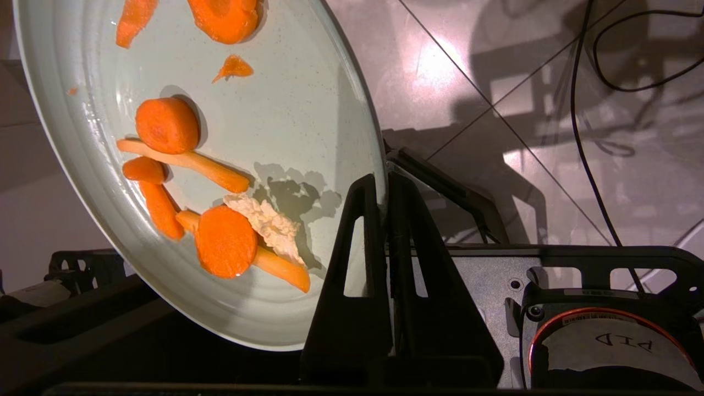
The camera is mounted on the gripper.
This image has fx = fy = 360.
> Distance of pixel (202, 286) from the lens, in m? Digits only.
0.210
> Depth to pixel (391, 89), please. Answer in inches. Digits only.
27.1
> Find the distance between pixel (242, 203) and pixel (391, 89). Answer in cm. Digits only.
57.0
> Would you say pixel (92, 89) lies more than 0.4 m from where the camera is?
No.
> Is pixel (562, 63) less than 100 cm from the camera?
Yes.
